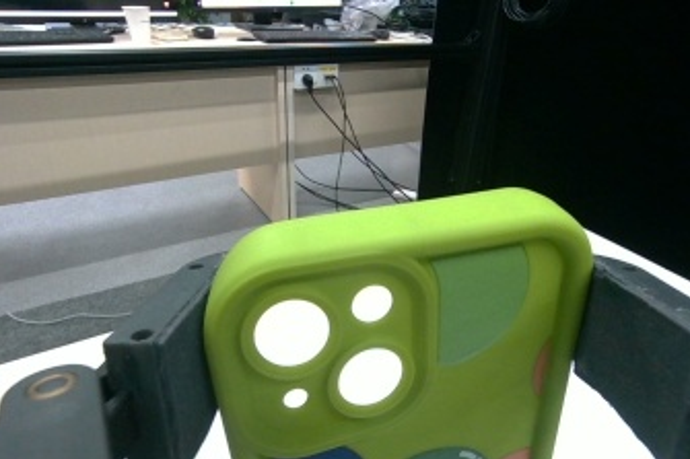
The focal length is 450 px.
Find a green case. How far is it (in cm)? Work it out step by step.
Position in the image: (394, 313)
Edges: (207, 341), (573, 341)
Span in the image = 573 - 207 = 366 px
Physical span ≈ 7.2 cm
Distance = focal length * physical span / span in the image = 450 * 7.2 / 366 = 8.9 cm
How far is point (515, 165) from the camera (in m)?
1.428
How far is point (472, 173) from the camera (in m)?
1.510
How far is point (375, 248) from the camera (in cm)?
7.5
